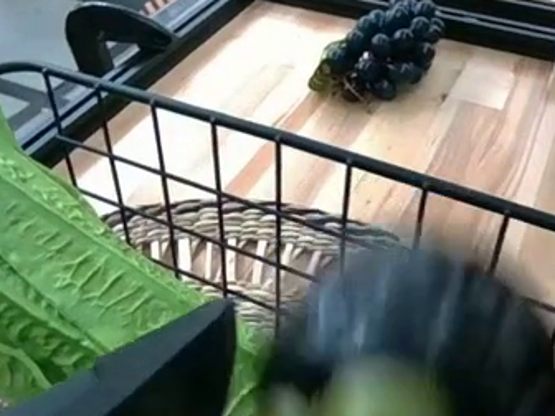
- Need the closer of point (362, 340) and point (10, 286) to the camera.
A: point (10, 286)
B: point (362, 340)
- B: point (362, 340)
- Estimate the camera's range to point (384, 398).
A: 9.1 cm
B: 17.1 cm
- A: 9.1 cm
- Not the pixel distance, the real one: how far is point (384, 398) from point (129, 147)?
A: 35.9 cm
B: 10.0 cm
C: 18.9 cm
- A: 35.9 cm
- I'd like to know the distance between point (278, 136) and point (357, 377).
A: 3.3 cm
B: 6.3 cm
C: 12.1 cm
D: 1.7 cm
- C: 12.1 cm
